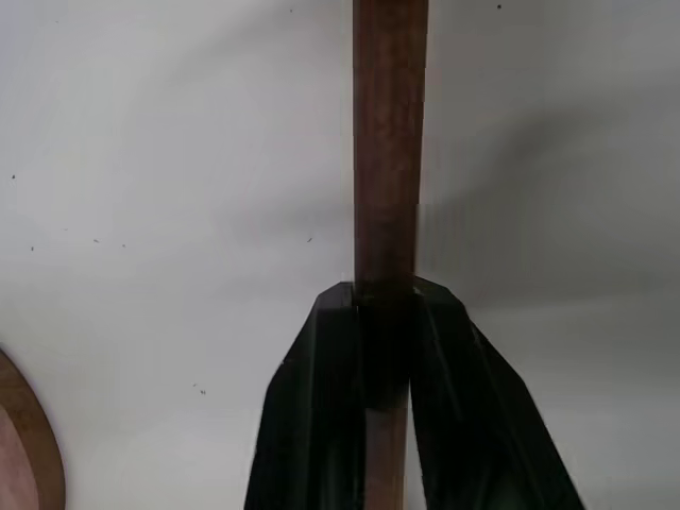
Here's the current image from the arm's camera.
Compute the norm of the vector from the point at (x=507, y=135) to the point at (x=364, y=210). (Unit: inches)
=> 2.0 inches
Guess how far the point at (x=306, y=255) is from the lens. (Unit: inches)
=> 5.2 inches
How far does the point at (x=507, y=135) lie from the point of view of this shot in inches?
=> 4.1 inches
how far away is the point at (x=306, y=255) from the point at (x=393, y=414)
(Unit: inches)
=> 2.3 inches
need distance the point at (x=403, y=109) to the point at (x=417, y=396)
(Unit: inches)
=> 2.1 inches
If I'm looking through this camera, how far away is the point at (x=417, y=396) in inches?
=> 3.1 inches
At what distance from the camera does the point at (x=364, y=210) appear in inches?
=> 3.1 inches
